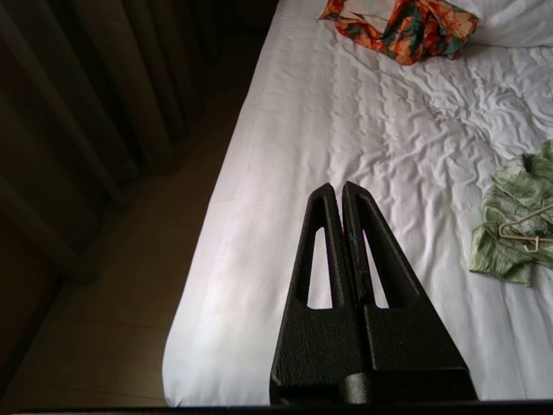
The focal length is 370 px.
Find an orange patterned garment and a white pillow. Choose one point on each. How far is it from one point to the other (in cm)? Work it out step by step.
Orange patterned garment: at (429, 29), depth ≈ 99.8 cm
White pillow: at (521, 23), depth ≈ 102.4 cm
Difference across the image ≈ 27.0 cm
Depth difference = 102.4 - 99.8 = 2.6 cm
Total distance = √(difference across the image² + depth difference²) = √(27.0² + 2.6²) = 27.1 cm
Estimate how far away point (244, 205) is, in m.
0.736
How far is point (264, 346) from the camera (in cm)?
57.1
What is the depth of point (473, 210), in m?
0.733
